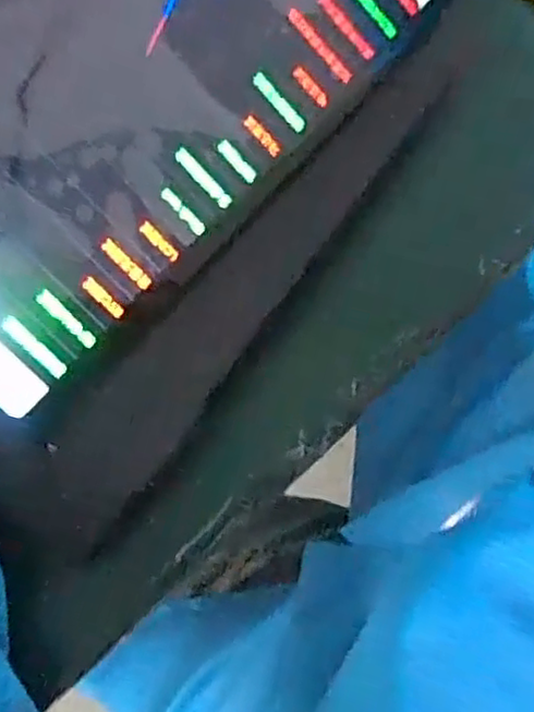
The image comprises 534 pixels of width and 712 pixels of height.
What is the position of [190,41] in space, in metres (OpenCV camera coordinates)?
(-0.027, -0.107, 0.258)

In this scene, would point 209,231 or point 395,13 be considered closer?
point 209,231

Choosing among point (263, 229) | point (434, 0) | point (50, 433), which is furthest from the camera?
point (434, 0)

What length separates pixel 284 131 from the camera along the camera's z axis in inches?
10.54

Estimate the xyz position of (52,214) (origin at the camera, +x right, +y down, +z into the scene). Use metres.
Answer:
(-0.070, -0.045, 0.237)

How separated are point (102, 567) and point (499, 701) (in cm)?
13.0

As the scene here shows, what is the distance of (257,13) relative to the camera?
26.8 cm

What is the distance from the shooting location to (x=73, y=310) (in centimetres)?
23.7

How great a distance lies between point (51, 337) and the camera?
0.234m

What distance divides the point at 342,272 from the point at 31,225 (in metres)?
0.110

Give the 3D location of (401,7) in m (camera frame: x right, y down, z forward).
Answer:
(0.050, -0.131, 0.289)

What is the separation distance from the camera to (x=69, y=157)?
0.241 meters

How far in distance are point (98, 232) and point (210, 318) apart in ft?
0.155

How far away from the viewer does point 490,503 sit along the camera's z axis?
21.4cm

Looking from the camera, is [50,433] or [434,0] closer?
[50,433]

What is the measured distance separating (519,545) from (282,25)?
194 mm

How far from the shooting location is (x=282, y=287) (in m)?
0.264

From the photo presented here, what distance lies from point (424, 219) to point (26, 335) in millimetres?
151

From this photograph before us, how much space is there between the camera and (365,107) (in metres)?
0.279

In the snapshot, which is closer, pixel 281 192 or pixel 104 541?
pixel 104 541

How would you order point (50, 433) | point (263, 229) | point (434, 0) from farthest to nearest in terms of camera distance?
point (434, 0) → point (263, 229) → point (50, 433)

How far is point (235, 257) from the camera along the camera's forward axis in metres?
0.259

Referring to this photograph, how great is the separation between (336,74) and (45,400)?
0.158 metres
